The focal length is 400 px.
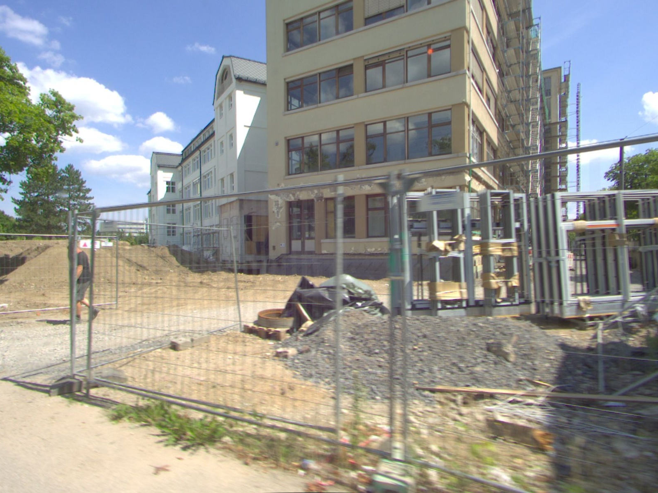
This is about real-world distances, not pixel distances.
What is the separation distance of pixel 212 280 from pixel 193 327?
10.2 m

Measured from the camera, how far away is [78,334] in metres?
7.60

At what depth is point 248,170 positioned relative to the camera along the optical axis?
3923cm

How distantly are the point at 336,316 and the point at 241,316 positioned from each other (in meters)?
4.00

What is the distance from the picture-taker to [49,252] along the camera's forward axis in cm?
1933

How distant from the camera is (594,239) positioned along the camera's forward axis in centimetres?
864

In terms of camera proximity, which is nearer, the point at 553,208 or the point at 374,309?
the point at 374,309

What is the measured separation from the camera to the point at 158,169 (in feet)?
251

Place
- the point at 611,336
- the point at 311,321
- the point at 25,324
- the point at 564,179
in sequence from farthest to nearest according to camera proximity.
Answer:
the point at 564,179
the point at 25,324
the point at 611,336
the point at 311,321

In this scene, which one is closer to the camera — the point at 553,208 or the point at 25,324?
the point at 553,208

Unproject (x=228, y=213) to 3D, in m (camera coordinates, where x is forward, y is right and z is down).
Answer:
(42.51, -10.77, -3.39)

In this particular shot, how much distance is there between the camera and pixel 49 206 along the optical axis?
68255 mm

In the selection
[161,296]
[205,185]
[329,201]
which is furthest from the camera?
[205,185]

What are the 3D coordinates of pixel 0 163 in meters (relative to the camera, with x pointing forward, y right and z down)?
(15.98, -13.45, -3.27)

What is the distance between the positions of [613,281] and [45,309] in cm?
1336

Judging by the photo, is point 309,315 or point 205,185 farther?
point 205,185

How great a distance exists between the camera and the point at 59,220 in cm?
6684

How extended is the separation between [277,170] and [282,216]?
3.10m

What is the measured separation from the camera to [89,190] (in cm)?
7264

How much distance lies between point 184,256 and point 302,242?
351 inches

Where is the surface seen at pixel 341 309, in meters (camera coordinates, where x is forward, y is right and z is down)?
(6.56, 0.19, 0.98)

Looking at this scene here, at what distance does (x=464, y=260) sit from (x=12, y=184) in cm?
2191

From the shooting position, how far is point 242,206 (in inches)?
1541
